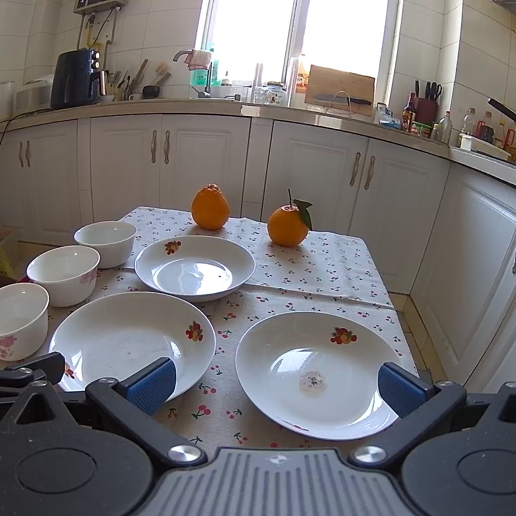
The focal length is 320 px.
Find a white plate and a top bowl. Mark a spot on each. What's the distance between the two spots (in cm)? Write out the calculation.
White plate: pixel (193, 268), depth ~ 49.8 cm
Top bowl: pixel (111, 231), depth ~ 49.8 cm
Difference across the image ~ 17.3 cm
Depth difference = 49.8 - 49.8 = 0.0 cm
Total distance = sqrt(difference across the image**2 + depth difference**2) = sqrt(17.3**2 + 0.0**2) = 17.3 cm
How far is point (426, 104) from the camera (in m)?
1.317
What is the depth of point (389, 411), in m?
0.281
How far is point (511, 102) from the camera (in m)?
1.097
